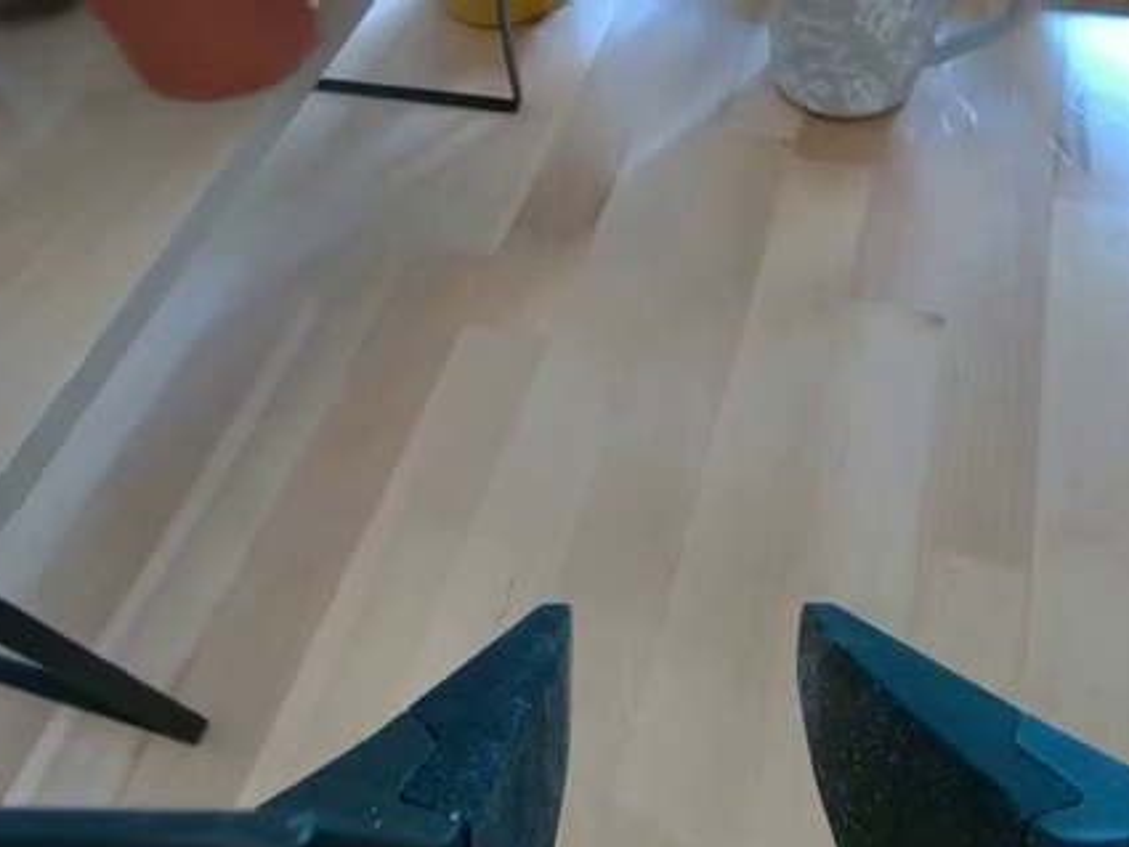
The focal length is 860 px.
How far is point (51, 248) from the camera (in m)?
0.29
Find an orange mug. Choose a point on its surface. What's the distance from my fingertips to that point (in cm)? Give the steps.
Where the fingertips would meet: at (681, 638), depth ≈ 11.0 cm
Orange mug: at (208, 49), depth ≈ 31.0 cm
Ahead = object depth - fingertip depth = 31.0 - 11.0 = 20.0 cm
Right of the fingertips ≈ -15.3 cm
Down from the fingertips ≈ -17.9 cm
Total distance = √(ahead² + right² + down²) = √(20.0² + (-15.3)² + (-17.9)²) = 30.9 cm
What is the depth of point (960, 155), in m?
0.49
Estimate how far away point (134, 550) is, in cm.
40.0
